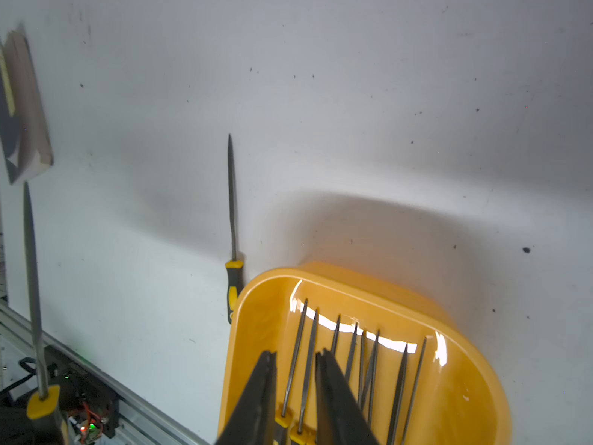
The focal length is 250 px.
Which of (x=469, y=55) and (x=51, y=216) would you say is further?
(x=51, y=216)

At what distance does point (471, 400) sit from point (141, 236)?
34.8 centimetres

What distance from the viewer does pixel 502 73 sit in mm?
163

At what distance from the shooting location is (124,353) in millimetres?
355

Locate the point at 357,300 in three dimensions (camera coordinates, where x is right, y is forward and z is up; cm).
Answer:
(5.1, 21.2, -6.0)

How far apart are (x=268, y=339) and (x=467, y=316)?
16.0cm

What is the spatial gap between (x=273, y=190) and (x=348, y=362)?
0.507ft

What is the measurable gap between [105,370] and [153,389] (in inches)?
4.25

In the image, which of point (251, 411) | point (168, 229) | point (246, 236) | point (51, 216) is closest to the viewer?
point (251, 411)

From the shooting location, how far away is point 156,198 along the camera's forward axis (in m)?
0.29

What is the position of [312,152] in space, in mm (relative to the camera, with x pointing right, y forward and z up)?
(14, 216, 56)

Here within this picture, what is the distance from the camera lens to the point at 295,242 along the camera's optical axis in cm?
23.1

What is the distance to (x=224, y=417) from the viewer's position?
20.1 centimetres

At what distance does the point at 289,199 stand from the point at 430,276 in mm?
126

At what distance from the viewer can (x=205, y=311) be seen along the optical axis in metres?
0.28

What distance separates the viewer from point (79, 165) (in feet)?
1.14

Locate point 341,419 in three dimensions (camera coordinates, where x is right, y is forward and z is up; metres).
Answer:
(0.011, 0.064, -0.046)

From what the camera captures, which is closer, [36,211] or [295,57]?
[295,57]

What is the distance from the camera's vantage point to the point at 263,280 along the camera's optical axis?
16.9 cm

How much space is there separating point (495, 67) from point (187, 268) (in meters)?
0.31

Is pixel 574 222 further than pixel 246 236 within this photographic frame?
No

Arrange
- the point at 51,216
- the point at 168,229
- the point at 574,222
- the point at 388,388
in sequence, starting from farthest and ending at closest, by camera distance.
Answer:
the point at 51,216 → the point at 168,229 → the point at 388,388 → the point at 574,222

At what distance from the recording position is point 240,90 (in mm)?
236
